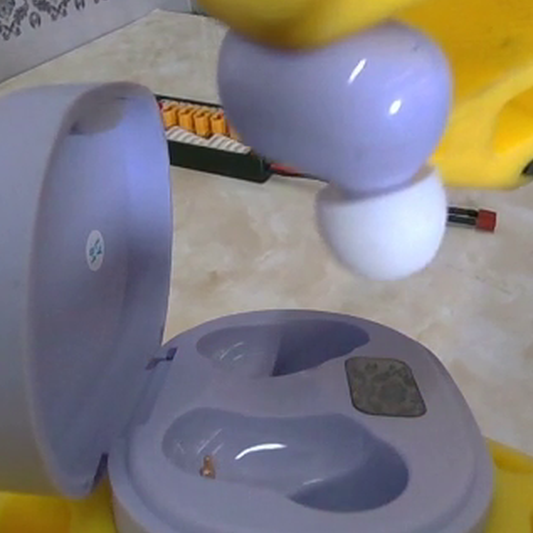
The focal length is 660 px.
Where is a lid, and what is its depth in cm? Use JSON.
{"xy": [29, 385], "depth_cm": 5.0}
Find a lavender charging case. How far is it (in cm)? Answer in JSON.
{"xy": [295, 458], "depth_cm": 7.1}
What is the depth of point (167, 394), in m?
0.077
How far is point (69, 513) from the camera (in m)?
0.068
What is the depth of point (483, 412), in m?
0.279
